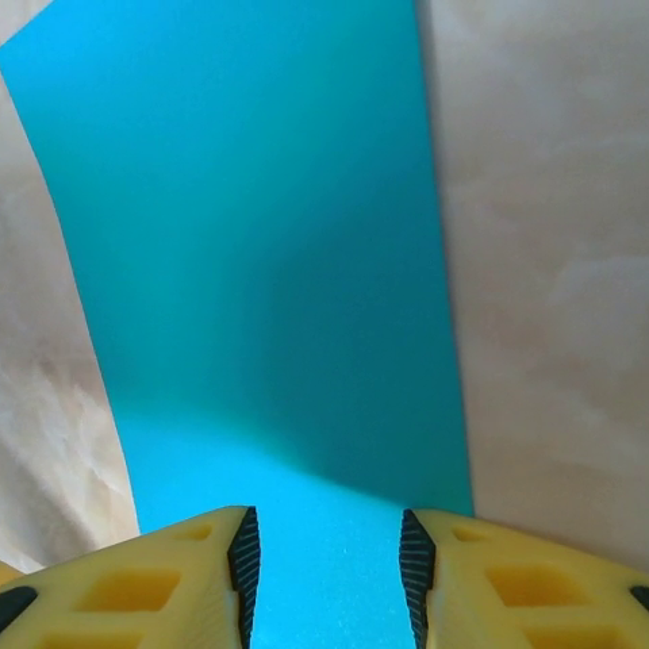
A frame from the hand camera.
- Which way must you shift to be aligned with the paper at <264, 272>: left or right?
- The answer is left.
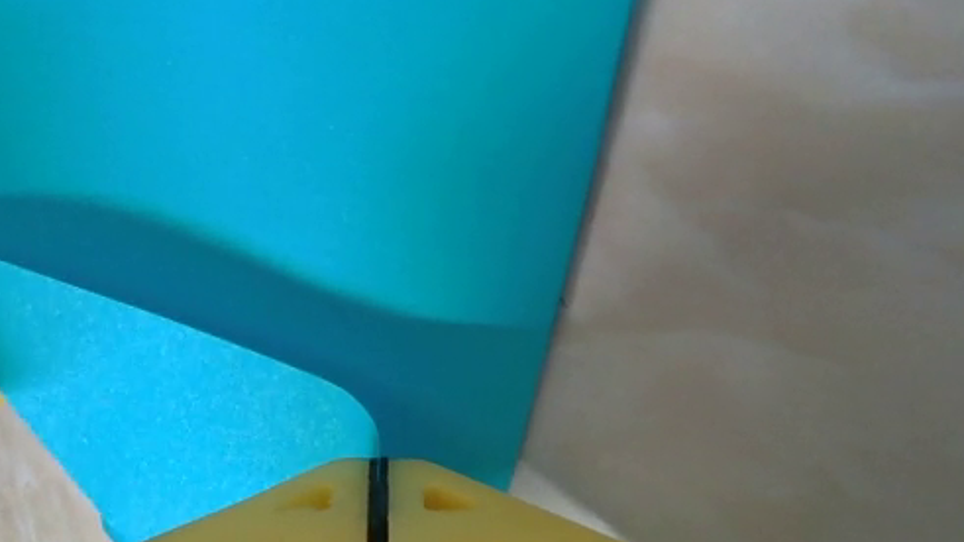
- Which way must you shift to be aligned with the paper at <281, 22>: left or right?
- The answer is left.
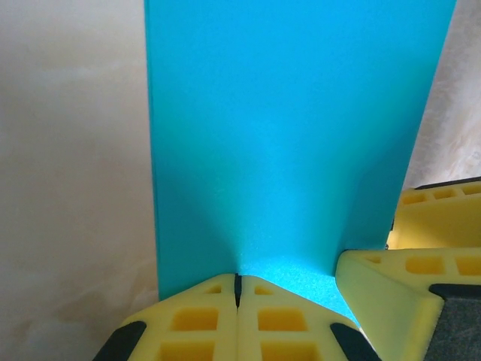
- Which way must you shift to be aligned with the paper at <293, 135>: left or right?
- The answer is right.
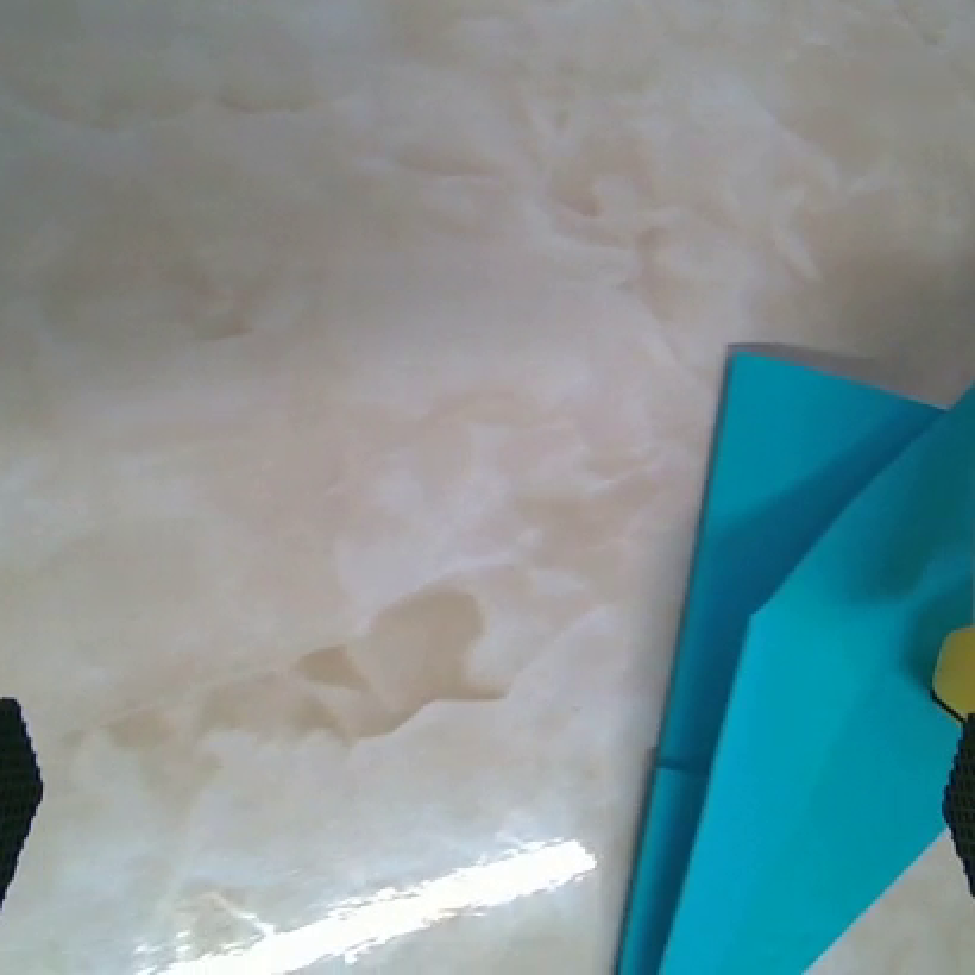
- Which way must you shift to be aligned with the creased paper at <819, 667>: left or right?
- The answer is right.
